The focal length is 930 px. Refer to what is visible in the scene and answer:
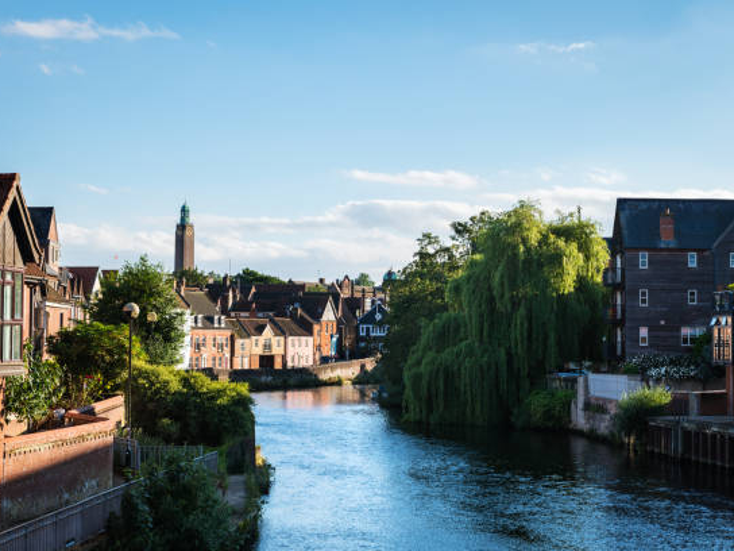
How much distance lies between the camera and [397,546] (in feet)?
90.2

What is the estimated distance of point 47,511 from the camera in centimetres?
2242

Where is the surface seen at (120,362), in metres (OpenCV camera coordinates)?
(-10.41, 3.68, 39.19)

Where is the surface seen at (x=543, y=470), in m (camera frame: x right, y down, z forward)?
(7.71, 8.54, 40.97)

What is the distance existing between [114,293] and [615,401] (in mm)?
27514

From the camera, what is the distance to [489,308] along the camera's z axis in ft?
189

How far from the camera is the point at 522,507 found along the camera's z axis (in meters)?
33.0

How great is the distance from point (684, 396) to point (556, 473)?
11.8 m

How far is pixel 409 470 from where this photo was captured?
40.6 meters

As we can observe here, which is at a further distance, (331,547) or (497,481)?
(497,481)

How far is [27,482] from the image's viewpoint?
21.7 metres

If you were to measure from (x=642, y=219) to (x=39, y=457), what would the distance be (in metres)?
49.3

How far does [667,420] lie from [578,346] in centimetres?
1144

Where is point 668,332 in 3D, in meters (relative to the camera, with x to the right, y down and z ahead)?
(19.95, 3.80, 62.04)

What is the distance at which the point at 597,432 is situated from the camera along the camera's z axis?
51686 millimetres

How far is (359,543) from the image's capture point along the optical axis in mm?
27516

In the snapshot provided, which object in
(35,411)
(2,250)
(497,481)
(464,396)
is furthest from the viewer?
(464,396)

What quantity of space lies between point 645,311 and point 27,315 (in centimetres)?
4344

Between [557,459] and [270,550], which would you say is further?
[557,459]

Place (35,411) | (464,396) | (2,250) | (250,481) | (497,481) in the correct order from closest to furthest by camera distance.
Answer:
1. (2,250)
2. (35,411)
3. (250,481)
4. (497,481)
5. (464,396)

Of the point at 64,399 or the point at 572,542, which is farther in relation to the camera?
the point at 64,399

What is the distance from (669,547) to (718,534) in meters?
2.37

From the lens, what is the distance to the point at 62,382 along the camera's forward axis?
3594 cm
